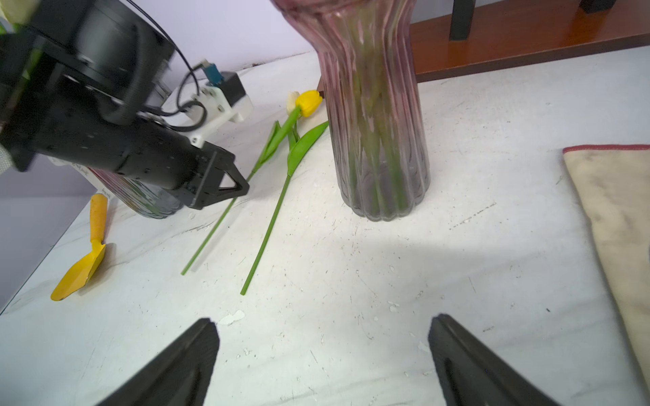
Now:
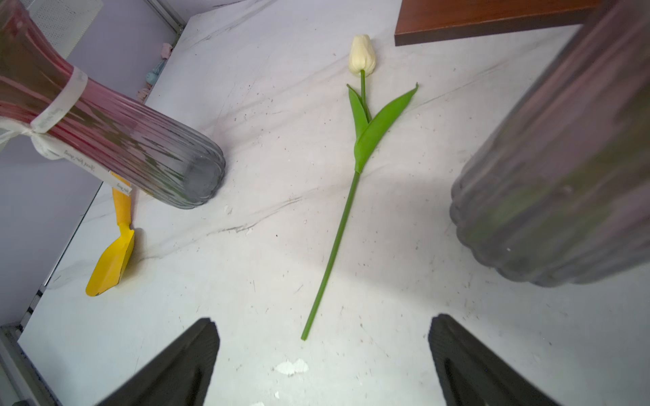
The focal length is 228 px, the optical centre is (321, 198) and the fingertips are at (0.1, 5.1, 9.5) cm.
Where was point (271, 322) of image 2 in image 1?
[218, 289]
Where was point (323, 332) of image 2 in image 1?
[258, 286]
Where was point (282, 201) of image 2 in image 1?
[235, 203]
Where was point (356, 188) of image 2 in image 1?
[288, 185]
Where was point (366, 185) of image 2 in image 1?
[294, 184]
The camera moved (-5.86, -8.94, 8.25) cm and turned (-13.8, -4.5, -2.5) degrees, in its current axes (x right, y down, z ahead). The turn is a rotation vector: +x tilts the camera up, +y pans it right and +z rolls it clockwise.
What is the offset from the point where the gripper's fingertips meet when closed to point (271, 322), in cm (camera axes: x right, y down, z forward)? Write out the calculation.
Match in image 1: (218, 289)
Lens distortion: small
With the camera's turn undone = (218, 289) rotated by (13.8, 4.5, 2.5) degrees = (242, 224)
Shift in y = 224 − 322 = -98 px
Pixels from centre = 224 − 198 = 26 px
Depth = (focal length × move down − pixels from centre × move ahead) / shift = (228 × (-8.94) − 26 × 8.25) / (-98) = (-2038.32 − 214.5) / (-98) = -2252.82 / (-98) = 23.0 cm
Right of the camera ≈ -5.0 cm
Down from the camera ≈ 11.7 cm
From the fingertips = (right, down, depth) − fingertips = (-5.0, 11.7, 23.0) − (0.1, 5.1, 9.5) = (-5.1, 6.6, 13.5) cm
Is that point where the fingertips would close? no
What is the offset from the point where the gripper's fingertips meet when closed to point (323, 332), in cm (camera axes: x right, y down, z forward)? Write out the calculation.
Match in image 1: (258, 286)
Lens distortion: small
With the camera's turn undone = (258, 286) rotated by (13.8, 4.5, 2.5) degrees = (278, 224)
Shift in y = 224 − 332 = -108 px
Pixels from centre = 224 − 198 = 26 px
Depth = (focal length × move down − pixels from centre × move ahead) / shift = (228 × (-8.94) − 26 × 8.25) / (-108) = (-2038.32 − 214.5) / (-108) = -2252.82 / (-108) = 20.9 cm
Right of the camera ≈ 0.2 cm
Down from the camera ≈ 11.5 cm
From the fingertips = (right, down, depth) − fingertips = (0.2, 11.5, 20.9) − (0.1, 5.1, 9.5) = (0.1, 6.4, 11.4) cm
Is that point where the fingertips would close? no
